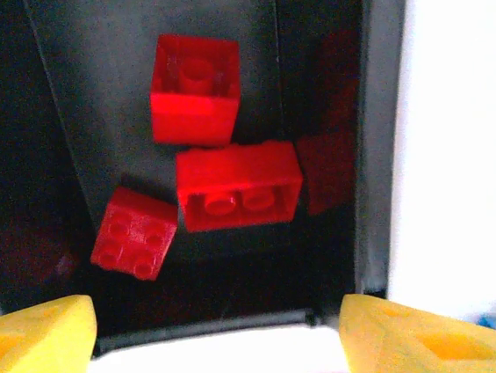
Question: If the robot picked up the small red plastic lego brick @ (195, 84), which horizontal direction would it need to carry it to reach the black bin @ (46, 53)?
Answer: Left

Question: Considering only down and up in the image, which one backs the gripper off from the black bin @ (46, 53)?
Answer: Down

